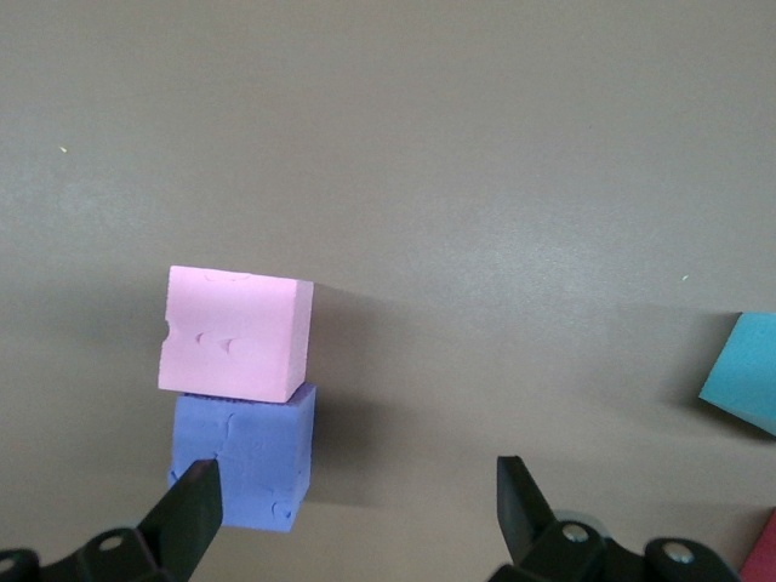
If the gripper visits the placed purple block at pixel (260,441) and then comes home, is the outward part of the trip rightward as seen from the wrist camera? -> no
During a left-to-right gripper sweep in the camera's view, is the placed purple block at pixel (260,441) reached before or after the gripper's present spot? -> before
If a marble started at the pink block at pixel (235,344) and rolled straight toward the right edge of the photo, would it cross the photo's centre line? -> yes
